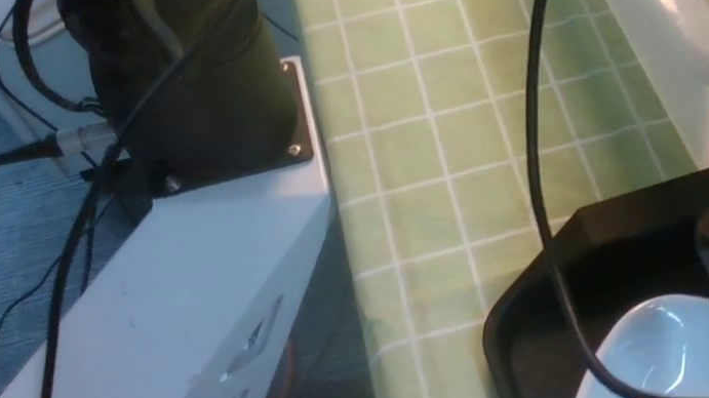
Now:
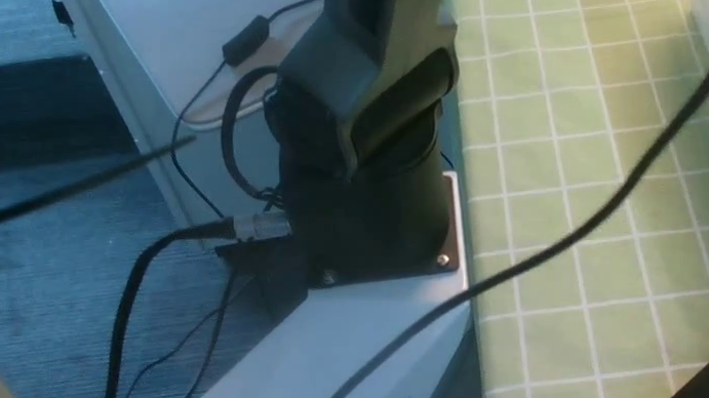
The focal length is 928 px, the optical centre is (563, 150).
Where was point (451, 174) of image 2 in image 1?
[294, 59]
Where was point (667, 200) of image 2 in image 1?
[520, 58]
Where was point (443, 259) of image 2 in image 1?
[295, 148]
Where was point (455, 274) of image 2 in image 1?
[310, 162]
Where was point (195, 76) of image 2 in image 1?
out of view
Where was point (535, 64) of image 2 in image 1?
out of view
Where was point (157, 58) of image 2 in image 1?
out of view
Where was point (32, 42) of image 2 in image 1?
out of view
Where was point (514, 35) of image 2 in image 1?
out of view
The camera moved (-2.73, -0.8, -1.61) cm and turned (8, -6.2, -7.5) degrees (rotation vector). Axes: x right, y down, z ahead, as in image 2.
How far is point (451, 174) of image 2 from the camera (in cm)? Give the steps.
Same point in image 1: (294, 59)
Lens distortion: small
Without the rotation = (294, 59) rotated by (-8, 6.2, 7.5) degrees = (406, 162)
Parallax in x = 406 - 451 = -45 px
Pixels from centre = 406 - 563 = -157 px
Depth = (focal length * move right - pixels from centre * move ahead) / parallax = (928 * (-2.73) - (-157) * (-1.61)) / (-45) = (-2533.44 - 252.77) / (-45) = -2786.21 / (-45) = 61.9 cm
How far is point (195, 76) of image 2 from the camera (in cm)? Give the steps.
Same point in image 1: out of view, so can't triangulate
Depth by eye ≈ 89.2 cm
